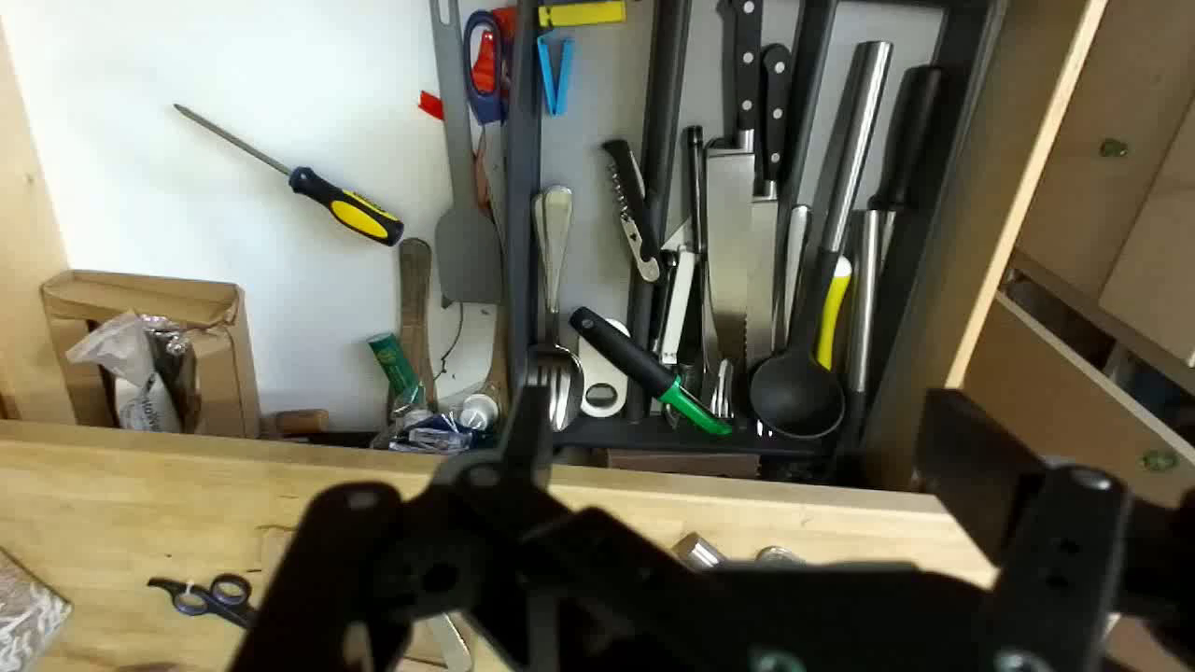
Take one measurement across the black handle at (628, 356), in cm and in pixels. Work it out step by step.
Actual size ≈ 10.9 cm
Edges: (574, 311), (668, 389)
Size in pixels = √((668 − 574)² + (389 − 311)²) = 122 px
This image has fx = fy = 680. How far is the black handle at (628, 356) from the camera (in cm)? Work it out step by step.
Distance from the camera = focal length × actual size ÷ size in pixels = 680 × 10.9 ÷ 122 = 60.8 cm
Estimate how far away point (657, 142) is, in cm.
52.7
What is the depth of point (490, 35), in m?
0.496
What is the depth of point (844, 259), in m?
0.564
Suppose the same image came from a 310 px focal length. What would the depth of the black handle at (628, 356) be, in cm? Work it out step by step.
Distance from the camera = focal length × actual size ÷ size in pixels = 310 × 10.9 ÷ 122 = 27.7 cm
